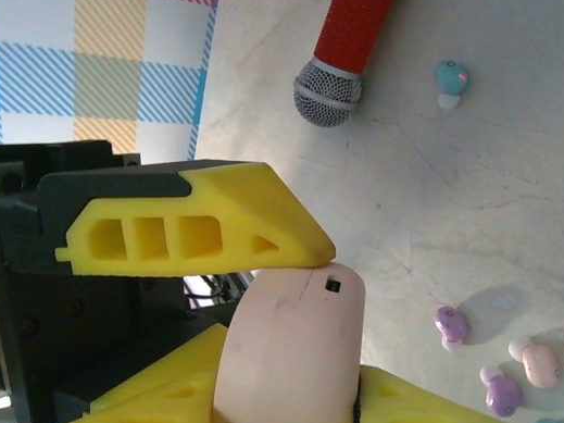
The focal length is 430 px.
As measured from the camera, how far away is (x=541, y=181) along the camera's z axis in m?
0.220

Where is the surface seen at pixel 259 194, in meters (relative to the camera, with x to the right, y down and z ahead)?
(-0.006, -0.004, 0.105)

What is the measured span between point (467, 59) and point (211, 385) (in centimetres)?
24.6

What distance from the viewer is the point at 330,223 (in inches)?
14.62

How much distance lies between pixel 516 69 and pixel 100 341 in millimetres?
239

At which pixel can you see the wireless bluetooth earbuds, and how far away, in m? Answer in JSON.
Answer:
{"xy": [536, 365], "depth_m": 0.214}

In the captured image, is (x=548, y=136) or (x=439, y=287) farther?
(x=439, y=287)

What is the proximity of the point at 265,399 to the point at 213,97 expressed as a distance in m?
0.551

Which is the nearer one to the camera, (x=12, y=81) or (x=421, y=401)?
(x=421, y=401)

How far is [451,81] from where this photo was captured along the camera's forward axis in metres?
0.252

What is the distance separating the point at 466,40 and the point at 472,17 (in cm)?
1.2

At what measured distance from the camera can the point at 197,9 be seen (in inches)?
23.91

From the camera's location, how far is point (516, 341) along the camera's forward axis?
0.232 metres

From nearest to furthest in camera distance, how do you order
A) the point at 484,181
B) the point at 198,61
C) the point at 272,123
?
1. the point at 484,181
2. the point at 272,123
3. the point at 198,61

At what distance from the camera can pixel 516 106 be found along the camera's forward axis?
231mm

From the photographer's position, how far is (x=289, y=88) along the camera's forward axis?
0.421 metres

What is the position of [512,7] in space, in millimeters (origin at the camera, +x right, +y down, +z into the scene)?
(123, -109, 232)

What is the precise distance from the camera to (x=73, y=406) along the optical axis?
0.118 m
